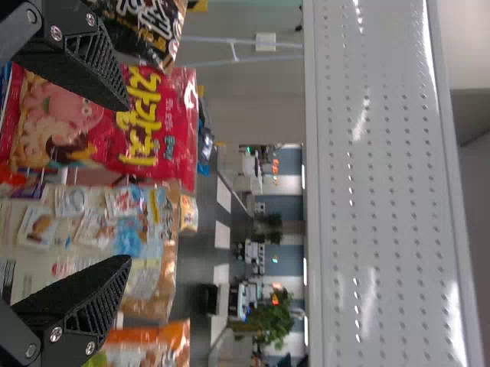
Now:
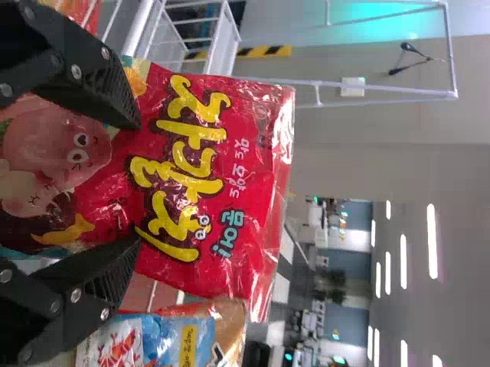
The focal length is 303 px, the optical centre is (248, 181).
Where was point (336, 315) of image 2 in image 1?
[275, 252]
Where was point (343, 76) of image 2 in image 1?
[257, 32]
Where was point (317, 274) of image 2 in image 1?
[255, 220]
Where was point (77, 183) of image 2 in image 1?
[90, 128]
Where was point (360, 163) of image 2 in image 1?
[276, 111]
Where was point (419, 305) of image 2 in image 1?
hidden
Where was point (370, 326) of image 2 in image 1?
[304, 258]
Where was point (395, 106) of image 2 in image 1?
[301, 60]
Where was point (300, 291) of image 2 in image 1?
[241, 237]
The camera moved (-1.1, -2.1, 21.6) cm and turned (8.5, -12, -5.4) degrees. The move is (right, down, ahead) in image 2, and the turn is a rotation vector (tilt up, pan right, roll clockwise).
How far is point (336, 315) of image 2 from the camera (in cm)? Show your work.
Match in image 1: (275, 252)
Lens distortion: small
Corrected for the turn = (275, 252) rotated by (-8.5, 12, 5.4) degrees = (334, 311)
Disparity in y = 311 - 315 = -4 px, too small to triangulate
Depth ≈ 779.9 cm
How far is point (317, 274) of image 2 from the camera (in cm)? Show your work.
Match in image 1: (255, 220)
Lens distortion: small
Corrected for the turn = (255, 220) rotated by (-8.5, 12, 5.4) degrees = (315, 272)
Disparity in x = 315 - 317 = -2 px, too small to triangulate
Depth ≈ 829.7 cm
